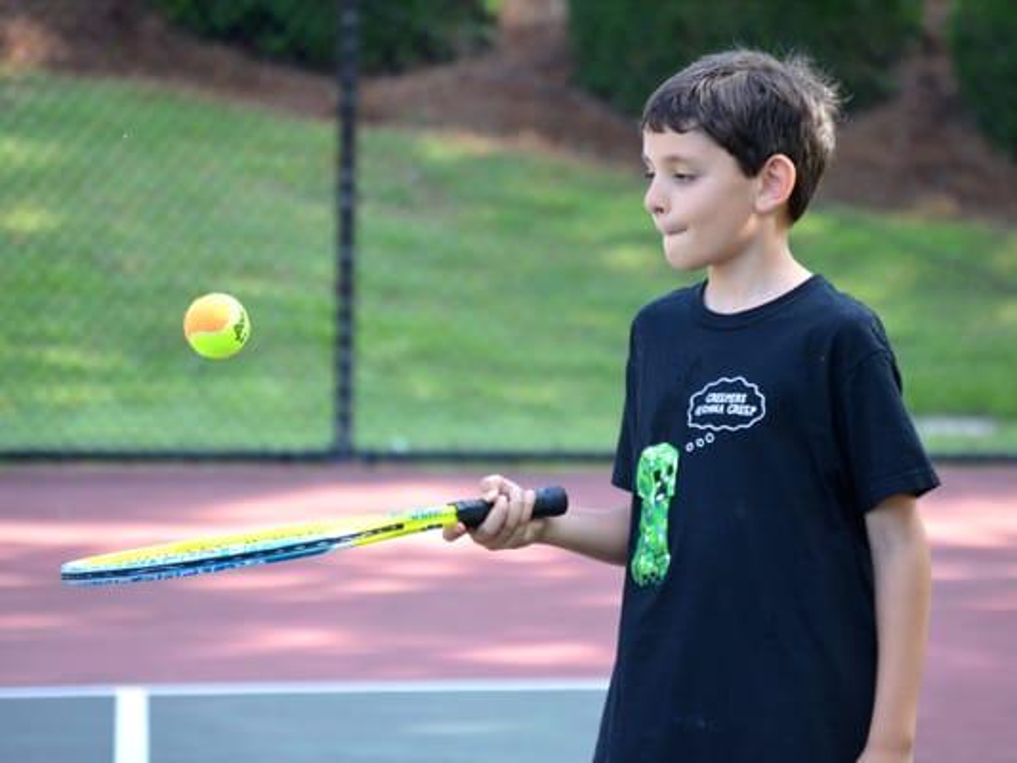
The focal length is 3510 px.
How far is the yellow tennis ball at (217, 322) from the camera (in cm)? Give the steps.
Endpoints: (183, 325), (251, 325)
Real span ≈ 13.1 cm
Apparent span = 251 − 183 = 68 px
Depth = focal length × real span / apparent span = 3510 × 13.1 / 68 = 676.2 cm
